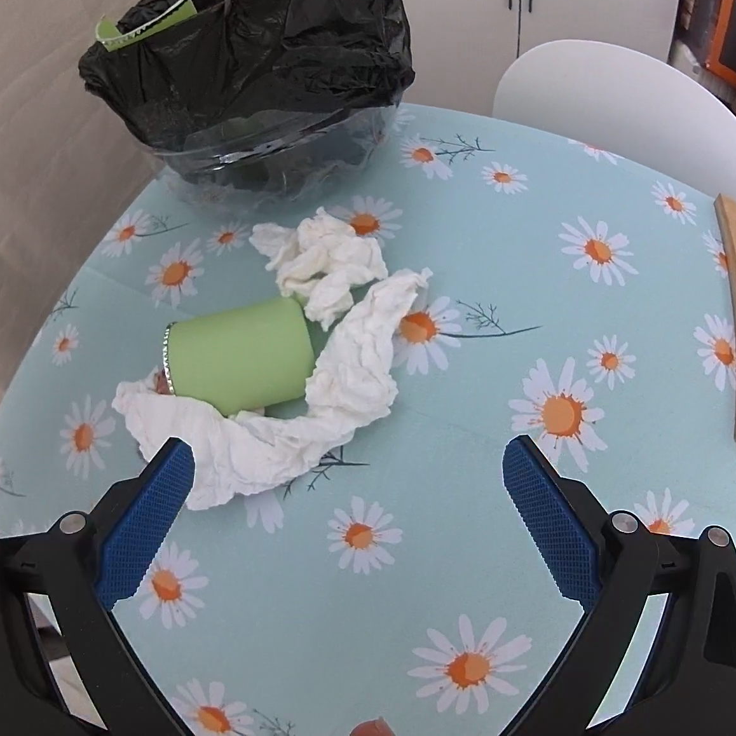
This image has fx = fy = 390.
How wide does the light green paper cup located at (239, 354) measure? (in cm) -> 5.6 centimetres
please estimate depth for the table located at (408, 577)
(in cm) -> 17.6 centimetres
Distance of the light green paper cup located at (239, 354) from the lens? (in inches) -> 8.0 inches
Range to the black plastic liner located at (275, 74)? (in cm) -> 17.5 centimetres
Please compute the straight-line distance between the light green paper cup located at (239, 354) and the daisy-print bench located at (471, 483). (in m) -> 0.144 metres
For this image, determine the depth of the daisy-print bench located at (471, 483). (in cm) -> 19.4 centimetres
